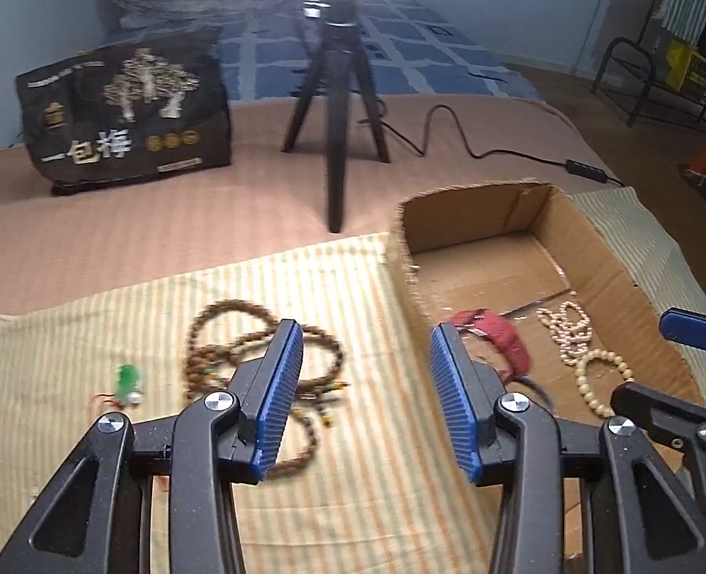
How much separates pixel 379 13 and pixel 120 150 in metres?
0.857

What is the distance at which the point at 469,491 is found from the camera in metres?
0.203

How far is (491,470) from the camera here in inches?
2.67

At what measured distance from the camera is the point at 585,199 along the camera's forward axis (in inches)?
14.80

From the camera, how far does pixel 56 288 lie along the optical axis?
25.4 cm

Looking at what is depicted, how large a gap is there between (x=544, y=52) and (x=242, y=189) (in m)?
1.913

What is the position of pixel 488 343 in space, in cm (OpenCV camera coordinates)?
(7.7, 3.4, 20.1)

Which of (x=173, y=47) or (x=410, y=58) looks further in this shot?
(x=410, y=58)

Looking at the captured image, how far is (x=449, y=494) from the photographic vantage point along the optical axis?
203 mm

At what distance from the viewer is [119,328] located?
0.244 metres

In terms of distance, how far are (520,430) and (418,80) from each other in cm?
61.1

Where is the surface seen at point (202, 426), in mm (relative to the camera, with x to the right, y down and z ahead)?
(-32, 31, 72)

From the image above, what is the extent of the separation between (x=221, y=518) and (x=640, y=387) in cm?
15.7

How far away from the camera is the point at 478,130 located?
0.443m

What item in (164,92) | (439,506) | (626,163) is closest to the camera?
(439,506)

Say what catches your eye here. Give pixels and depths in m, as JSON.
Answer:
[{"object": "box", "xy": [400, 255], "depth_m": 0.240}, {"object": "black printed bag", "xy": [122, 116], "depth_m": 0.281}, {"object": "black tripod", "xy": [336, 110], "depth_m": 0.272}, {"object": "small green pendant", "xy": [128, 381], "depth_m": 0.223}]

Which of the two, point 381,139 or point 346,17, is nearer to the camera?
point 346,17

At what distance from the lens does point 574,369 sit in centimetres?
24.9
